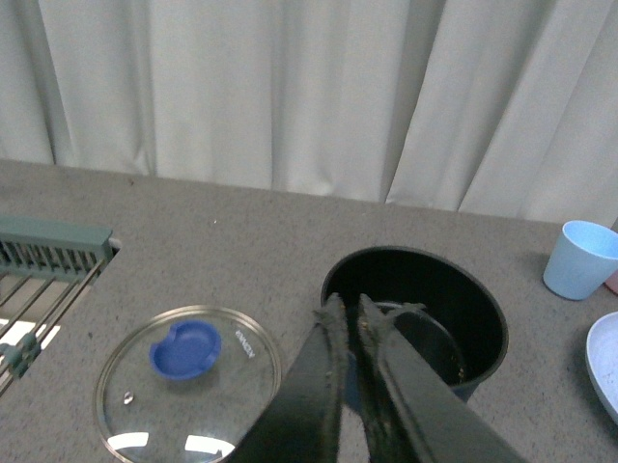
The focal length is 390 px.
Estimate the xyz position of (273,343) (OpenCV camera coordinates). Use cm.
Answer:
(-3.6, 11.1, 40.3)

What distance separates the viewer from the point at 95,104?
0.606 m

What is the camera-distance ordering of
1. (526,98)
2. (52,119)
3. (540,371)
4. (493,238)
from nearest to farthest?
1. (540,371)
2. (526,98)
3. (493,238)
4. (52,119)

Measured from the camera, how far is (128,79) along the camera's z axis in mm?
592

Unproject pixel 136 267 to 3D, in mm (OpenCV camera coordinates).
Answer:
(-221, 38, 494)

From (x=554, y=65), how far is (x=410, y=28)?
0.627 feet

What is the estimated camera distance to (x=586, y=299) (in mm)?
505

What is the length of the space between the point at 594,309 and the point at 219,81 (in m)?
0.597

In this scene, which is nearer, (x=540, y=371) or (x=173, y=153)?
(x=540, y=371)

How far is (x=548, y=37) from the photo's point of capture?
473 mm

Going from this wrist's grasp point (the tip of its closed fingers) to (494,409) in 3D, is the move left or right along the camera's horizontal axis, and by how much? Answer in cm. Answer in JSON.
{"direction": "right", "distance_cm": 16.9}

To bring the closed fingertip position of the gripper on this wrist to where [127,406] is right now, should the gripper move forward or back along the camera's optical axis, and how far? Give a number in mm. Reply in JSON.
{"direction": "forward", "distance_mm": 240}

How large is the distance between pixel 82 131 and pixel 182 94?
7.77 inches

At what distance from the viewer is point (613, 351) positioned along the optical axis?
0.425 m

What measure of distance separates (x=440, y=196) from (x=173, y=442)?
530 millimetres

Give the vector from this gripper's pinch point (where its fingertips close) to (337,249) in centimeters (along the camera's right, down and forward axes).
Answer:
(3.1, -0.2, 44.9)

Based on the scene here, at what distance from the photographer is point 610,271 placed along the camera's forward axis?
0.460 m

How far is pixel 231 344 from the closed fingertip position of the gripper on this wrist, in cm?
32.8

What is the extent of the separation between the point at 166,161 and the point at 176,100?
0.374ft

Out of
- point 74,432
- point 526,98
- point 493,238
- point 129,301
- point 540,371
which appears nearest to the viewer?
point 74,432

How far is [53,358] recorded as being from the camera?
380 mm

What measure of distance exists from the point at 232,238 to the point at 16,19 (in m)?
0.450

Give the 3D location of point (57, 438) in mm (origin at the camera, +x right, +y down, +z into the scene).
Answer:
(-210, 168, 319)

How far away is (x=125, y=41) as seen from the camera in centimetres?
55.9

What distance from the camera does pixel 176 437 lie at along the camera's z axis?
0.323 m

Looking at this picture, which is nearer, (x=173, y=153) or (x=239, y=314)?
(x=239, y=314)

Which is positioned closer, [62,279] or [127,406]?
[127,406]
